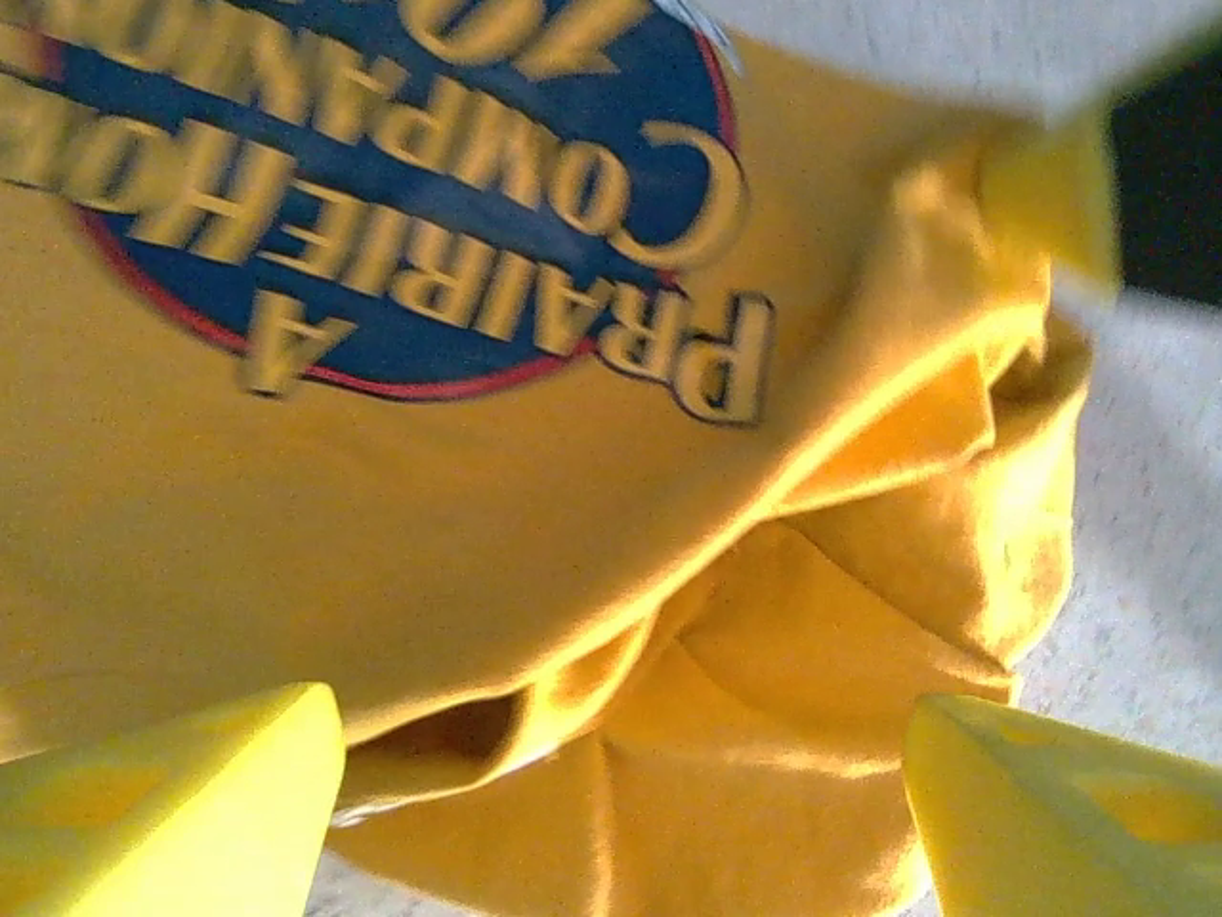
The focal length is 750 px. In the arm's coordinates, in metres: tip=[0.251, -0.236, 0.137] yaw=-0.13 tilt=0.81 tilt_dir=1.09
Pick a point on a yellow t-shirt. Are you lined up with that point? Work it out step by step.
Yellow t-shirt: at (531, 377)
Where the gripper would land if lowered vertically: (535, 711)
Error right in the image ~ -0.001 m
Error up in the image ~ 0.068 m
Image right, in the arm's axes = (cos(yaw), sin(yaw)) = (cos(-0.13), sin(-0.13)) = (0.992, -0.130)
Image up, in the arm's axes = (-sin(yaw), cos(yaw)) = (0.130, 0.992)
Move = error right * image right + error up * image up = -0.001 * (0.992, -0.130) + 0.068 * (0.130, 0.992) = (0.008, 0.068) m
Goal = tip + move = (0.251, -0.236) + (0.008, 0.068) = (0.259, -0.168) m
Distance to move = sqrt(0.008**2 + 0.068**2) = 0.068 m
Lined up (within 0.02 m)? 0.068 >= 0.02, so no
